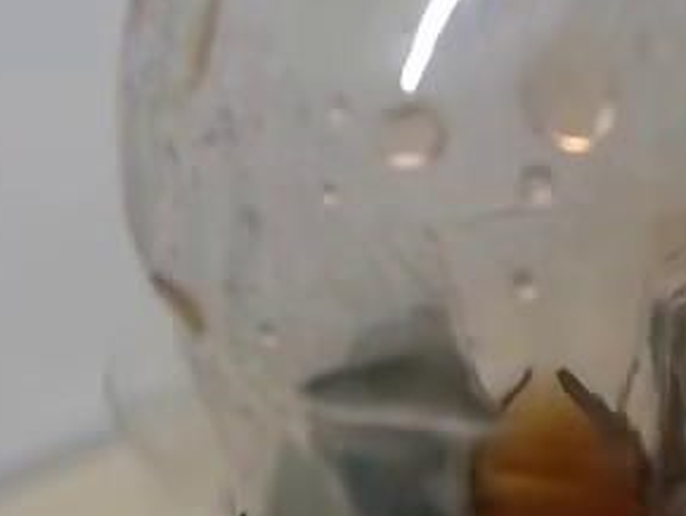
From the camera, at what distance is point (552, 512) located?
0.074 m

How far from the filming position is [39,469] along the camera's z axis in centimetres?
52.9

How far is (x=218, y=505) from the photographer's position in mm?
443

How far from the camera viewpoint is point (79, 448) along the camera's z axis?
534mm
